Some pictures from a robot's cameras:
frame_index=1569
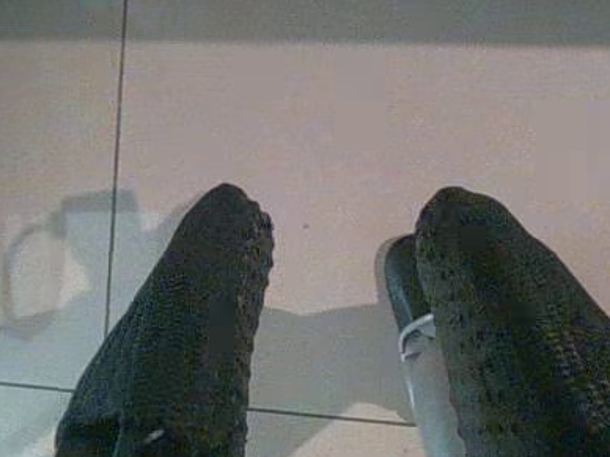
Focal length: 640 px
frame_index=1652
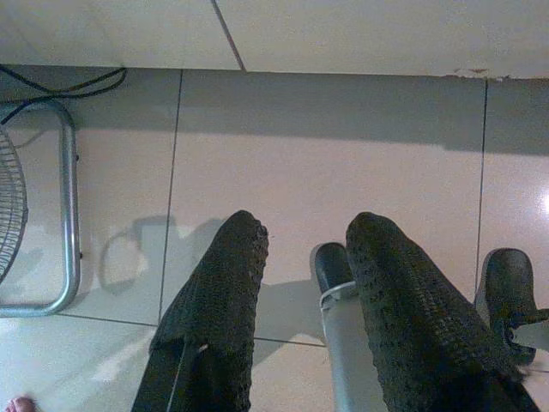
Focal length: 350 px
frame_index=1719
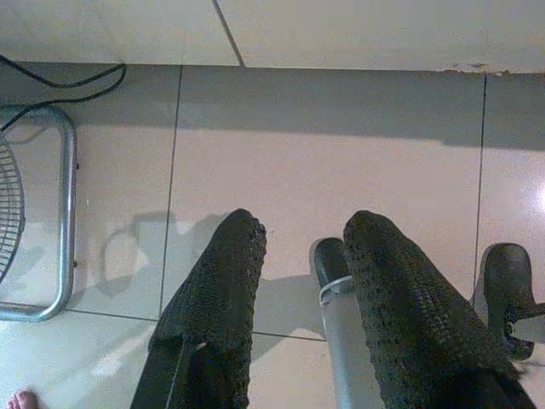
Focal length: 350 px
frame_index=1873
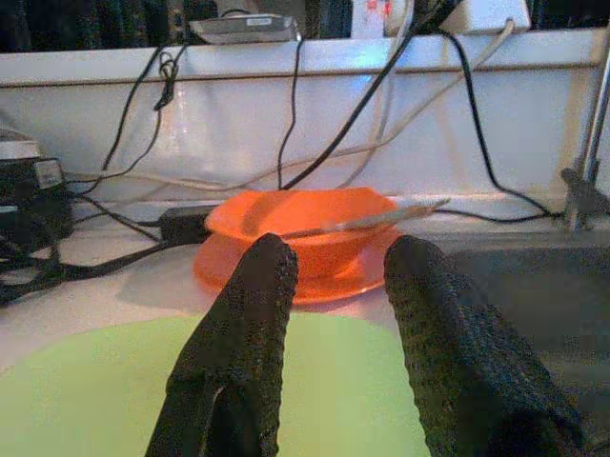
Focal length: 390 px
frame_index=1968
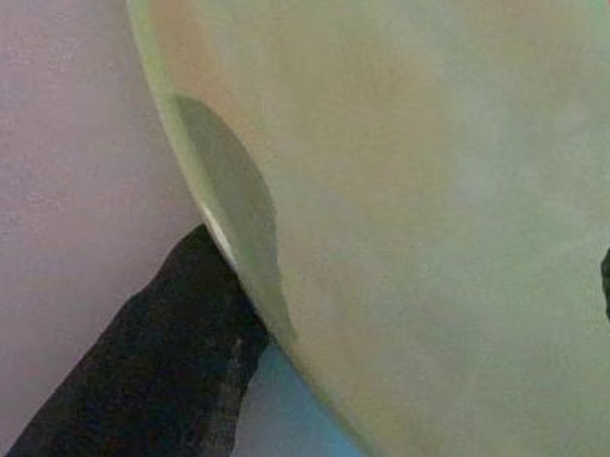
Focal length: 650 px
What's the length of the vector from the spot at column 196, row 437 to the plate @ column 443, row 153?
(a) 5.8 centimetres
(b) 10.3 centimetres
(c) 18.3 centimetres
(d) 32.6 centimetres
(b) 10.3 centimetres
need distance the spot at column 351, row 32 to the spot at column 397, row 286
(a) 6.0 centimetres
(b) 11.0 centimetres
(a) 6.0 centimetres
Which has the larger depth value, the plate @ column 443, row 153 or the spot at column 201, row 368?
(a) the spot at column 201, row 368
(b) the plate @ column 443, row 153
(b) the plate @ column 443, row 153
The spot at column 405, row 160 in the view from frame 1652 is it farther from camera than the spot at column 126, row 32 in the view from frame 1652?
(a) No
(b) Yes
(b) Yes
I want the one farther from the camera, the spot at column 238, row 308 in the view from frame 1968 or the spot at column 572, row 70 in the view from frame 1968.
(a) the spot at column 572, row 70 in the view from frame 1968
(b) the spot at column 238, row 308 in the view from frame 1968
(a) the spot at column 572, row 70 in the view from frame 1968
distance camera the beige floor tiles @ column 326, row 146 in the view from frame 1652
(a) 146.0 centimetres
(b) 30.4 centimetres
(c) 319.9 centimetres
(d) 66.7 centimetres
(d) 66.7 centimetres
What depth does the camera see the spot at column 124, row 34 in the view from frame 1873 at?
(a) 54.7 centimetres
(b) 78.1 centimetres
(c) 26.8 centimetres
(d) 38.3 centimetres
(a) 54.7 centimetres
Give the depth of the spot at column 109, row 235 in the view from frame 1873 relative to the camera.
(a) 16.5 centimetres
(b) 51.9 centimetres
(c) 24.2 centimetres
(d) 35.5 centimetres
(b) 51.9 centimetres
